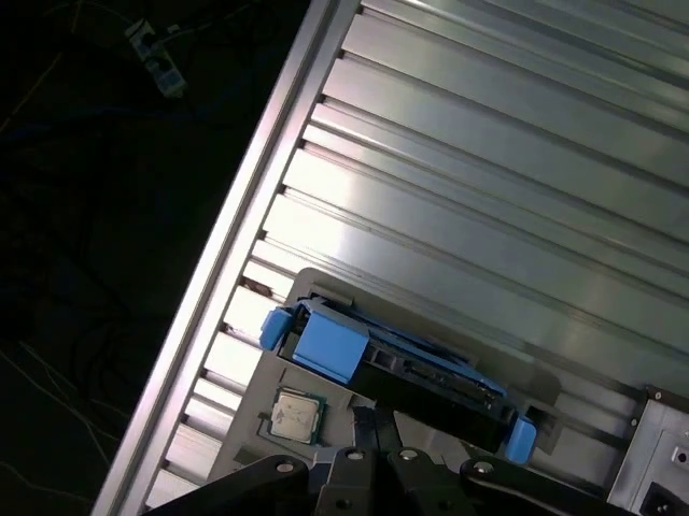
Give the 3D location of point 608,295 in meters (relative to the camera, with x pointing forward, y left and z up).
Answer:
(0.325, -0.203, -0.024)

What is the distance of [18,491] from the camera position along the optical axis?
1.153m

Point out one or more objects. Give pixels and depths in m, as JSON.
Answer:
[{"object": "ribbed aluminium table", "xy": [484, 161], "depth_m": 0.332}]

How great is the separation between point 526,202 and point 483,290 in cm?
7.6

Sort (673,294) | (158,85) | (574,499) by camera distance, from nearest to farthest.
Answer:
(574,499) < (673,294) < (158,85)

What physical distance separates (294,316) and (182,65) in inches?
47.02

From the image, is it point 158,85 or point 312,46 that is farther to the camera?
point 158,85

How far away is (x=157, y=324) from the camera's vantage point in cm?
113.0

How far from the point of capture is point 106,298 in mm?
1140

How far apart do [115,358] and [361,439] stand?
1.203 m

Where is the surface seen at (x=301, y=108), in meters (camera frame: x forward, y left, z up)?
(0.337, 0.034, 0.124)

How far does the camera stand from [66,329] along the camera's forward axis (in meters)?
1.149

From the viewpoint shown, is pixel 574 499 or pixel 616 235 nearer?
pixel 574 499

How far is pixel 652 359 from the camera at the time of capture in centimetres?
32.2

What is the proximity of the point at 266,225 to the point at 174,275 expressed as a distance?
0.883 meters

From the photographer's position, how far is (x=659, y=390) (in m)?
0.304

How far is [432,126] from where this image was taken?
0.334 metres

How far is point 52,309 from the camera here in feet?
3.778
